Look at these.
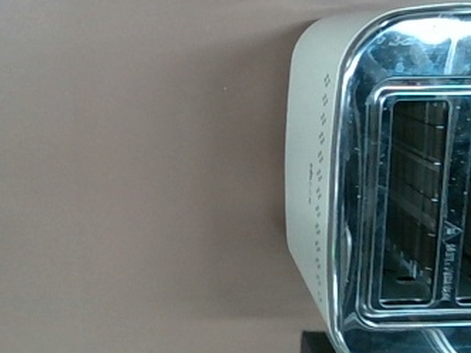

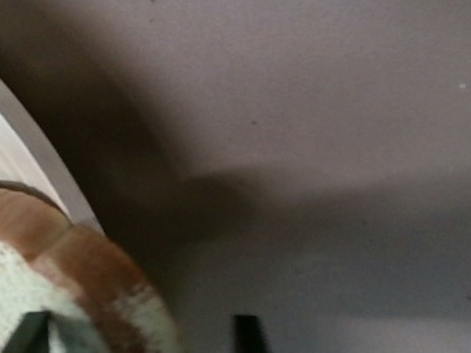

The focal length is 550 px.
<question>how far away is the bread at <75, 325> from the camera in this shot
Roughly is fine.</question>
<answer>The camera is 144 mm from the bread at <75, 325>.</answer>
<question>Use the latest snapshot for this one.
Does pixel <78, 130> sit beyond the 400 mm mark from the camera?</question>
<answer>no</answer>
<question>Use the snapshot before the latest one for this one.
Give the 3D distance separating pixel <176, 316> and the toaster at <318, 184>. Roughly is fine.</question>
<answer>Approximately 251 mm.</answer>
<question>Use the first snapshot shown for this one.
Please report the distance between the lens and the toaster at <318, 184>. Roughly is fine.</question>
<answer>It's 391 mm away.</answer>
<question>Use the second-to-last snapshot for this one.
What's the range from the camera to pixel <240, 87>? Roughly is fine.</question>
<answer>The depth is 511 mm.</answer>
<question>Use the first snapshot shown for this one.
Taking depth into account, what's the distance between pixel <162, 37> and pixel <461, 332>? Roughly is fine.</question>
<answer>It's about 333 mm.</answer>
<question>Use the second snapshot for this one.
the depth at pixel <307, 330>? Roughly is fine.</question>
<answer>Around 196 mm.</answer>
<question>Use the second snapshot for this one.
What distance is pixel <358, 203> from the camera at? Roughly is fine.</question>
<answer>165 mm from the camera.</answer>
